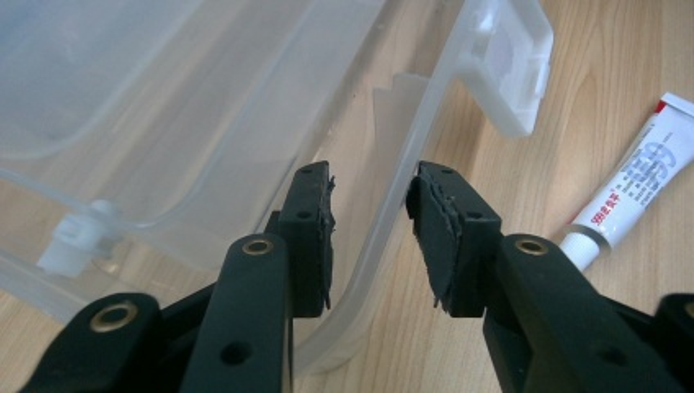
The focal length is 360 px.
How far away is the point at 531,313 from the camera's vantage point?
59mm

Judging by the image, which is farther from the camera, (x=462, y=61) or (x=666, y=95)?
(x=666, y=95)

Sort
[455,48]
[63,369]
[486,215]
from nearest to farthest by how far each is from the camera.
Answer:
[63,369], [486,215], [455,48]

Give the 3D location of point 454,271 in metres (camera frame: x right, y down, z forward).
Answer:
(0.024, 0.017, 0.079)

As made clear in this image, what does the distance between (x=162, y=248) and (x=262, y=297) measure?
6.55 inches

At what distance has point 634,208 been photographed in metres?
0.166

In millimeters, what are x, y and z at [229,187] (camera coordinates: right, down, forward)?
(-71, -5, 217)

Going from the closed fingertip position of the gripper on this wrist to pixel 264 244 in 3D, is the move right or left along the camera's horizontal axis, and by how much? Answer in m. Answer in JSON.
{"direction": "left", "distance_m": 0.029}

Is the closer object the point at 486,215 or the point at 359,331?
the point at 486,215

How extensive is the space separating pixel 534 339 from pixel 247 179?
189 millimetres

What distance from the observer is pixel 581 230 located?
16.5cm

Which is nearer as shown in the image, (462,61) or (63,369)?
(63,369)

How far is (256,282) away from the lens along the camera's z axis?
6.5 cm

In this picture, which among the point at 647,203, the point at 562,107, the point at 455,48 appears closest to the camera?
the point at 455,48

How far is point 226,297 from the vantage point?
0.201 feet

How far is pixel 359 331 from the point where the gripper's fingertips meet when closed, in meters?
0.082

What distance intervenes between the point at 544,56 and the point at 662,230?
0.106 meters

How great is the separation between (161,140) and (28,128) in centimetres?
9.5

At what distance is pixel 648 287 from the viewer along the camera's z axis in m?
0.166

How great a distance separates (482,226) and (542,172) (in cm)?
14.8

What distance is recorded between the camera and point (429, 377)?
0.158 meters

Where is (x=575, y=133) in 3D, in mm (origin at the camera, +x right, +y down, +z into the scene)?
(137, -37, 209)

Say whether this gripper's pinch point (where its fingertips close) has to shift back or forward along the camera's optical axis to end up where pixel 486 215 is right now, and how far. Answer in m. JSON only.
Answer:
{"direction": "back", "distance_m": 0.033}

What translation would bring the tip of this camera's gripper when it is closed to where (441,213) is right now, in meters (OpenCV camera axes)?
(0.013, -0.002, -0.026)

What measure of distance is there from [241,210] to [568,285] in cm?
17.8

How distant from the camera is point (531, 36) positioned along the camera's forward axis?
0.170 metres

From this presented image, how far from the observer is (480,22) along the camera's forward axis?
128 mm
